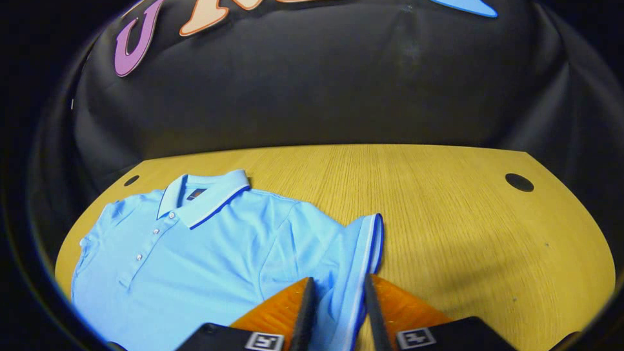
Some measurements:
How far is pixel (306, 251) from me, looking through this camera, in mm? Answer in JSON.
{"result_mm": 174}
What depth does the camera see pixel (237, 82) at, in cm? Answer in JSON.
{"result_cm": 35.1}
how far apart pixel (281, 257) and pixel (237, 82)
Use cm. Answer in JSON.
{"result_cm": 36.2}
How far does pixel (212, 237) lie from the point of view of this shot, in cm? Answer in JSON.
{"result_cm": 20.5}
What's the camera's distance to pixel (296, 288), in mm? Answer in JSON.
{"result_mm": 113}
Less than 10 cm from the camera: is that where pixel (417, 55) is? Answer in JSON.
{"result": false}
